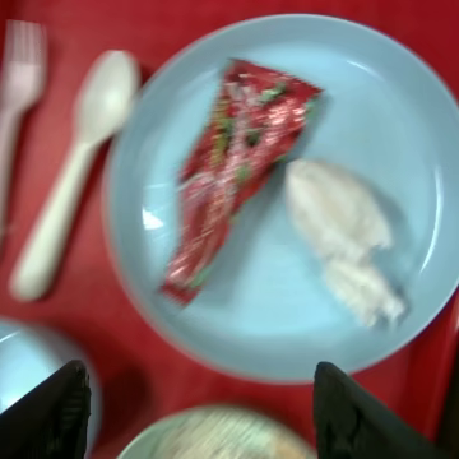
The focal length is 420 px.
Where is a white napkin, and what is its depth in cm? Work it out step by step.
Pixel: (344, 242)
Opposite edges: (304, 159), (397, 321)
Apparent span = √((397 − 304)² + (321 − 159)²) = 187 px
True span ≈ 9.3 cm
Depth = focal length × true span / apparent span = 420 × 9.3 / 187 = 20.9 cm
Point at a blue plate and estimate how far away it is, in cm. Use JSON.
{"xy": [292, 318], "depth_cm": 22.3}
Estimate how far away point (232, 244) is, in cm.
23.2
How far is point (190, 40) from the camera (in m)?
0.24
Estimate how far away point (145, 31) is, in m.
0.25
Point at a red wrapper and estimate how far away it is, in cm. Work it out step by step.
Pixel: (235, 166)
Opposite edges: (175, 299), (276, 72)
Apparent span = √((276 − 175)² + (299 − 72)²) = 248 px
True span ≈ 13.4 cm
Depth = focal length × true span / apparent span = 420 × 13.4 / 248 = 22.7 cm
